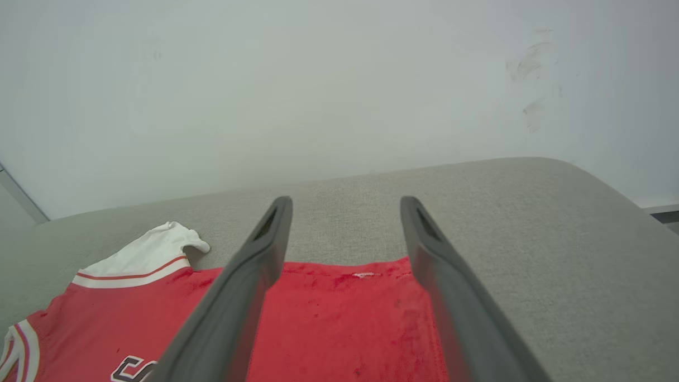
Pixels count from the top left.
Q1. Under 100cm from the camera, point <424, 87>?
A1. yes

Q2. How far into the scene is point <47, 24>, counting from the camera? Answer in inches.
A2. 21.2in from the camera.

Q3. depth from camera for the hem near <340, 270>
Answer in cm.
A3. Roughly 27.5cm.

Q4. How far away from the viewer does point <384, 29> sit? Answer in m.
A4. 0.501m or so.

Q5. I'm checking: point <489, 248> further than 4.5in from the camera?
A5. yes

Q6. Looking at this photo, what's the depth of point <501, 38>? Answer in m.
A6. Estimated at 0.492m.

